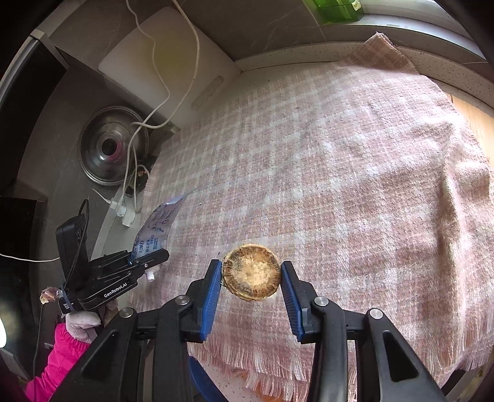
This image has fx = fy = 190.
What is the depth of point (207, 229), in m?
0.27
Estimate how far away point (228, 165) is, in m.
0.30
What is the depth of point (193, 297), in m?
0.08
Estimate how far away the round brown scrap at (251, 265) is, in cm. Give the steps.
Physical span: about 3.8 cm
Edge pixels: (251, 243), (251, 301)
Span in pixels = 301 - 243 = 58 px
Depth = focal length * physical span / span in pixels = 190 * 3.8 / 58 = 12.4 cm
